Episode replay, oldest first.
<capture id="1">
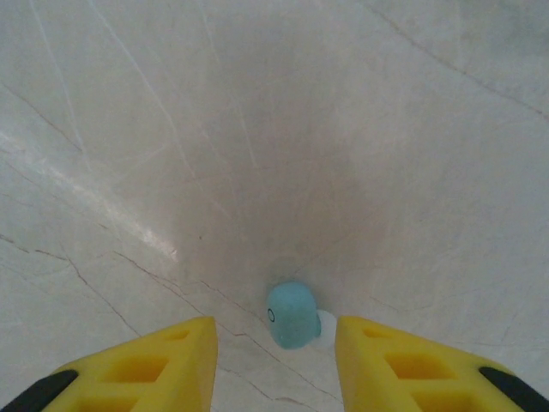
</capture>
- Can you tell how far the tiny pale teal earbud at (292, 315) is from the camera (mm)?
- 102 mm
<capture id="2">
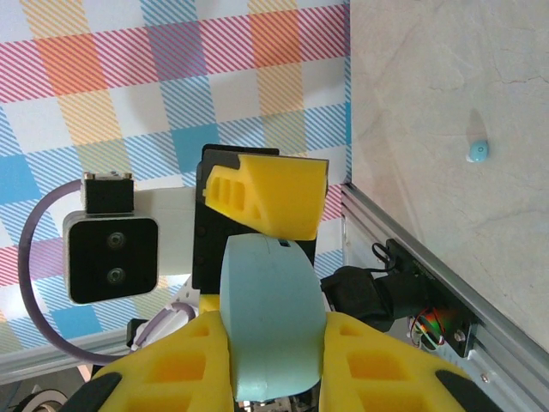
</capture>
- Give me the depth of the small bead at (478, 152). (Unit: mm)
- 330 mm
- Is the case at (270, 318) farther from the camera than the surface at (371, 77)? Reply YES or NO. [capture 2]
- NO
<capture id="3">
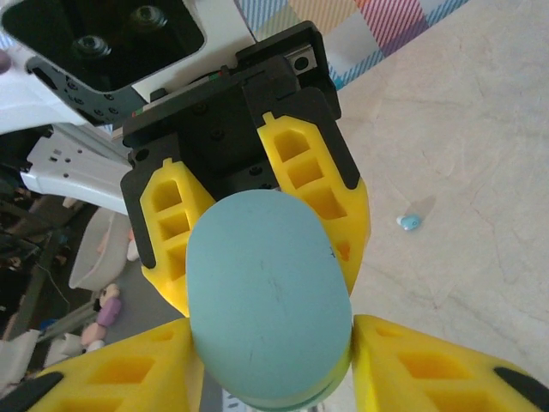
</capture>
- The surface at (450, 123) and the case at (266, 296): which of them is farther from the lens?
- the surface at (450, 123)
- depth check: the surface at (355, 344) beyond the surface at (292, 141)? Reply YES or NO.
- NO
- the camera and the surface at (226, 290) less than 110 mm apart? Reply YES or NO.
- YES
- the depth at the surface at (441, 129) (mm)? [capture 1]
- 92 mm
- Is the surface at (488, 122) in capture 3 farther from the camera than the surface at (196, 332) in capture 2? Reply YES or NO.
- YES
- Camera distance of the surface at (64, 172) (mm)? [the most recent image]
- 378 mm
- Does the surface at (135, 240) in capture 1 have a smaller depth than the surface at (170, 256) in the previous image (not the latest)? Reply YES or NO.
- YES
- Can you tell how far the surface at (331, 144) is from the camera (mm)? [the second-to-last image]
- 711 mm
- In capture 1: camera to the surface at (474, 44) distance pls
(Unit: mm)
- 84 mm
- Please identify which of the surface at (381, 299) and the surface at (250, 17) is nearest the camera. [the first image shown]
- the surface at (250, 17)
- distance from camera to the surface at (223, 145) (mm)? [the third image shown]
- 147 mm
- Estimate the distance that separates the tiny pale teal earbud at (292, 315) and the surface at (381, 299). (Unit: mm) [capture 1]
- 33 mm
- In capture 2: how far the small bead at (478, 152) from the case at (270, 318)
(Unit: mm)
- 332 mm
